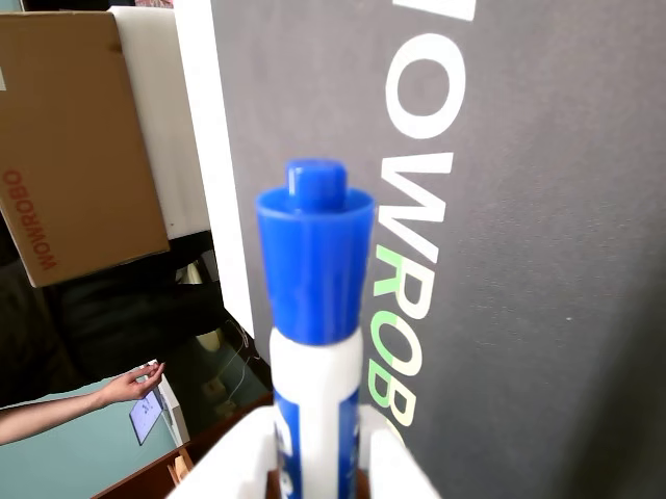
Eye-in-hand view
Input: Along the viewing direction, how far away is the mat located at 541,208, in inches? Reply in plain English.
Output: Seen from the camera, the mat located at 541,208 lies at a depth of 5 inches.
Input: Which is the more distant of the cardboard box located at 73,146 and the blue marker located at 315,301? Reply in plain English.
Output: Of the cardboard box located at 73,146 and the blue marker located at 315,301, the one sitting further away is the cardboard box.
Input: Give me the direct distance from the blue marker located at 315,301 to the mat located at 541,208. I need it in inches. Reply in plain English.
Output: As the crow flies, the blue marker located at 315,301 to the mat located at 541,208 is 4 inches.
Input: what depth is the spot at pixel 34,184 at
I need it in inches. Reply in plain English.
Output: The estimated depth of the spot at pixel 34,184 from the camera is 23 inches.
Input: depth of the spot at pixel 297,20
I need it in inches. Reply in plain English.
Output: The distance between the camera and the spot at pixel 297,20 comes out to 8 inches.
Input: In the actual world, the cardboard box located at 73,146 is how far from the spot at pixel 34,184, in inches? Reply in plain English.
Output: Measured in 3D, the distance from the cardboard box located at 73,146 to the spot at pixel 34,184 is 3 inches.
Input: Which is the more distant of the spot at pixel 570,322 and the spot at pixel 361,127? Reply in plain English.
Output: As for the spot at pixel 570,322 and the spot at pixel 361,127, the farther away is the spot at pixel 361,127.
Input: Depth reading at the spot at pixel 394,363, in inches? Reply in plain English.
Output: The spot at pixel 394,363 lies at roughly 9 inches from the camera.
